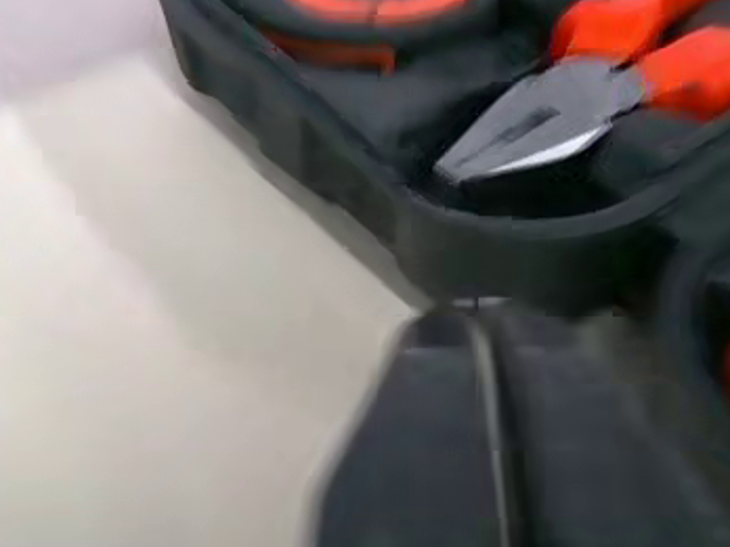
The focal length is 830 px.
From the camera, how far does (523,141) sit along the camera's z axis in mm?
162

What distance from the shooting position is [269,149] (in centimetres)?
18.5

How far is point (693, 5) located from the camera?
0.20 m

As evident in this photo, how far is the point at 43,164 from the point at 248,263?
6.1cm

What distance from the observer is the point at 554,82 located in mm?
175

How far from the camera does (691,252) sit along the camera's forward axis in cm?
13.4

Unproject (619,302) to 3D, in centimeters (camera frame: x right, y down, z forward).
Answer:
(4.6, 0.5, 14.8)

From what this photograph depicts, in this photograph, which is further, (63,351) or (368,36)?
(368,36)

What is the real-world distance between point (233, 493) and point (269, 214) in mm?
68

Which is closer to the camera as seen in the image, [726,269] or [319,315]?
[726,269]

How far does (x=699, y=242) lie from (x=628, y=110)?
41 millimetres

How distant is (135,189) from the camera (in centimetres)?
18.7

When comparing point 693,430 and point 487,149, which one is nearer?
point 693,430

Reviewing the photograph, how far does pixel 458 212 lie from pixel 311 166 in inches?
1.58

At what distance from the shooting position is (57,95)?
8.49 inches

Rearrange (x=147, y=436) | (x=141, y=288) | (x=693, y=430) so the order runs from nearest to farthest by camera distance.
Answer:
(x=693, y=430) → (x=147, y=436) → (x=141, y=288)

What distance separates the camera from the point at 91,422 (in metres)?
0.14

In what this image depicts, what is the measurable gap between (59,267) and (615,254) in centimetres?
10.8

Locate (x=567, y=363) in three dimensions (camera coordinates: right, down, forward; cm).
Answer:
(2.0, 0.9, 8.2)

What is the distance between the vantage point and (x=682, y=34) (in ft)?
0.62

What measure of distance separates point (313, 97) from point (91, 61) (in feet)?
0.30

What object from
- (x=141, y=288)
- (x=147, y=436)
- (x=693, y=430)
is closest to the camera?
(x=693, y=430)

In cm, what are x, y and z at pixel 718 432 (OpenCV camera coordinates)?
(4.9, 2.2, 11.1)
